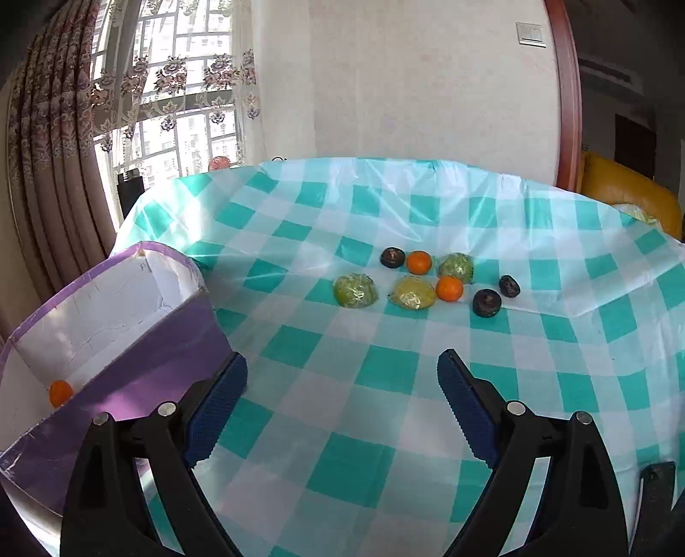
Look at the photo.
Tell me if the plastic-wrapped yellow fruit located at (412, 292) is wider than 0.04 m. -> yes
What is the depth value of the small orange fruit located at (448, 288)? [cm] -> It's roughly 33.5 cm from the lens.
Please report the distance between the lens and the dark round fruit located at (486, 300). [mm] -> 308 mm, roughly.
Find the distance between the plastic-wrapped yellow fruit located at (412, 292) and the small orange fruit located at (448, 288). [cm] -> About 5.1 cm, straight-line.
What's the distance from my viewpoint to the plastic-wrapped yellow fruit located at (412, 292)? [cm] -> It's roughly 33.6 cm from the lens.
